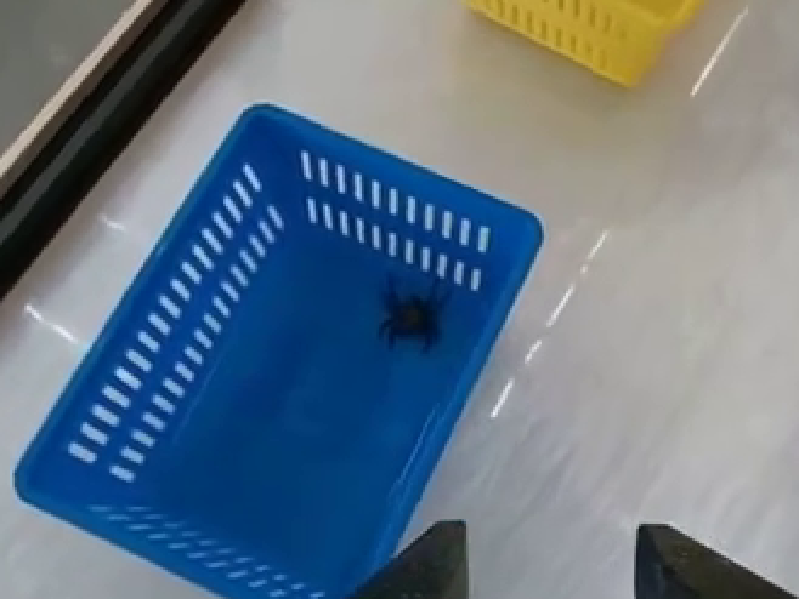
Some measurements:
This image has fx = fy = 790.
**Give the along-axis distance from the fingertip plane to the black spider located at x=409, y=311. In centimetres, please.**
20.7 cm.

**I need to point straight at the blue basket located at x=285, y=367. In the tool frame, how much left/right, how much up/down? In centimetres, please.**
Left: 8.7 cm, down: 2.9 cm.

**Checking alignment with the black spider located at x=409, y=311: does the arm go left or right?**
Left.

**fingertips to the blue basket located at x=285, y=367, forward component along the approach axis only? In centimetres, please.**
19.5 cm.

